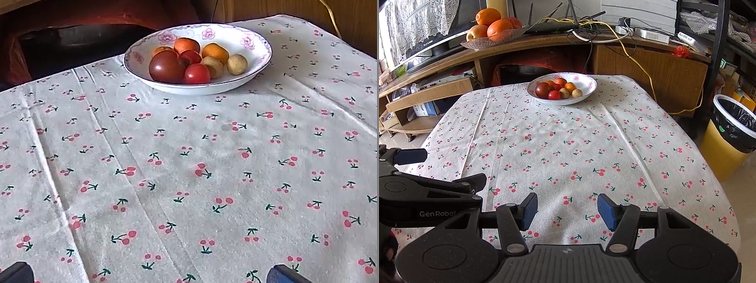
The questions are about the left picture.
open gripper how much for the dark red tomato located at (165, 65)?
1.6 inches.
